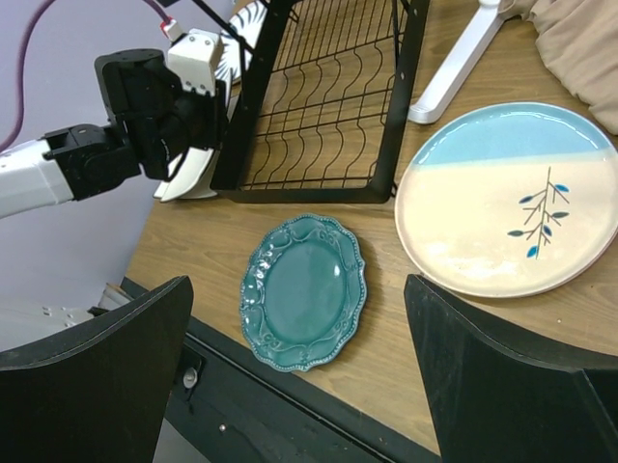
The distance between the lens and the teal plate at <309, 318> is 48 cm.
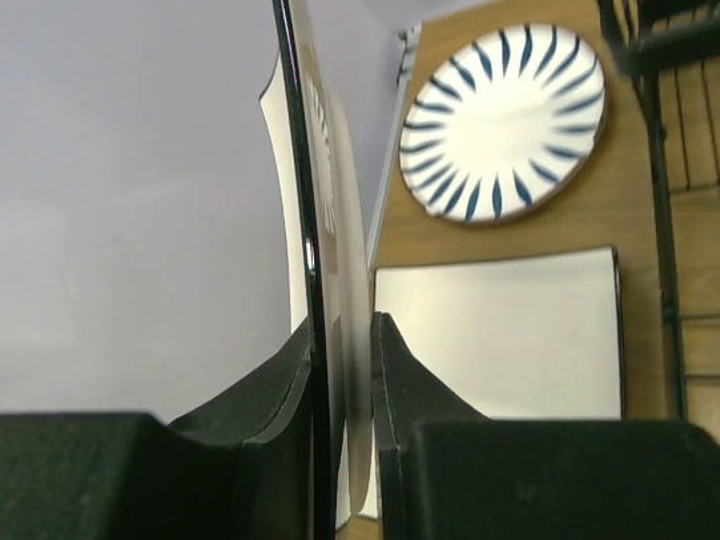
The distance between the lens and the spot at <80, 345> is 35 cm.
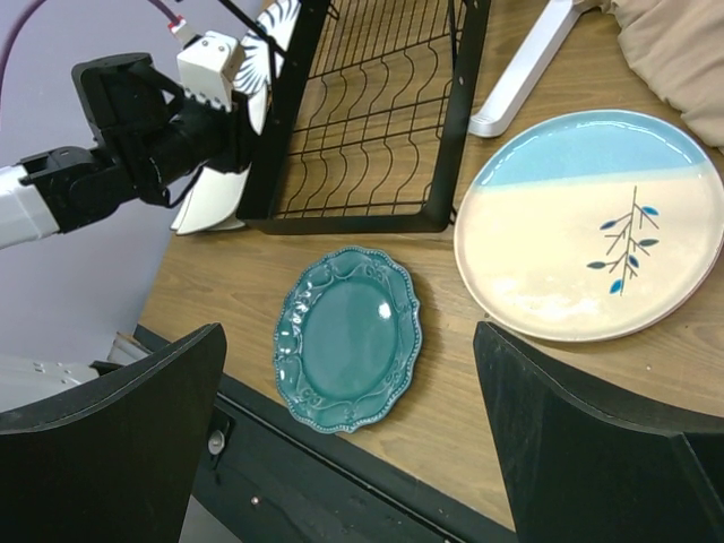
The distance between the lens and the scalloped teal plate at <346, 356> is 49 cm.
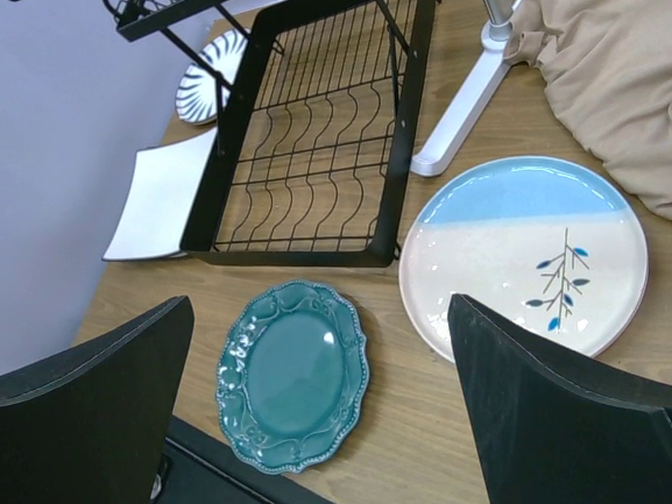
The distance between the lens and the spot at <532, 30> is 47 cm.
